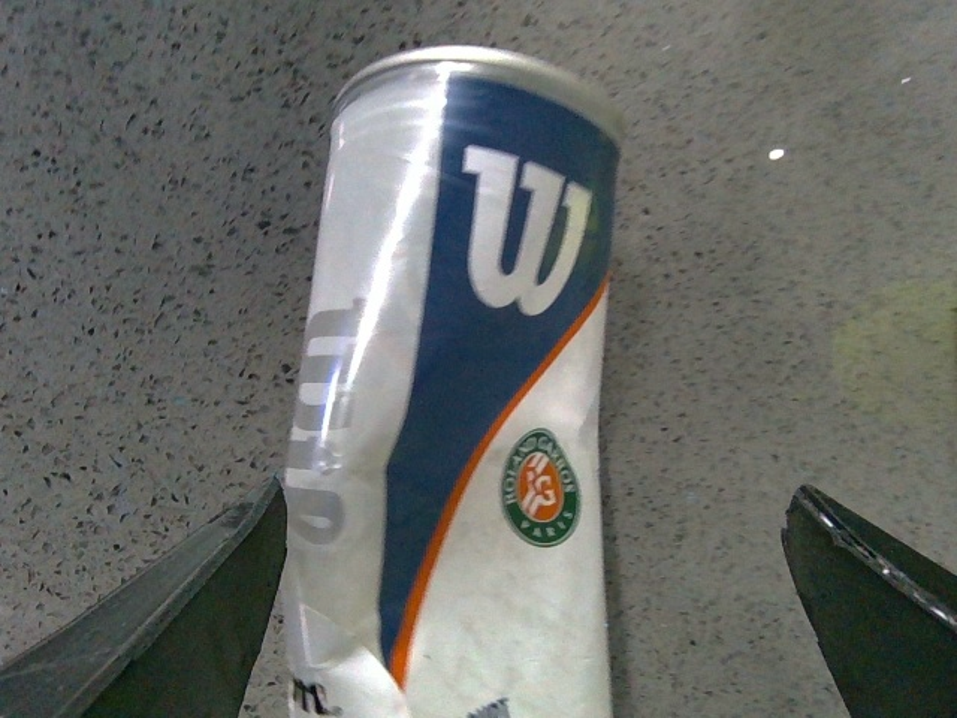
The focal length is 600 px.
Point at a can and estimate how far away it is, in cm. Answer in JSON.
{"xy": [443, 579], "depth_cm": 11.5}
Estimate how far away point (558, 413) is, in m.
0.128
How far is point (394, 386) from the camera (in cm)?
11.2
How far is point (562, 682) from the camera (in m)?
0.127
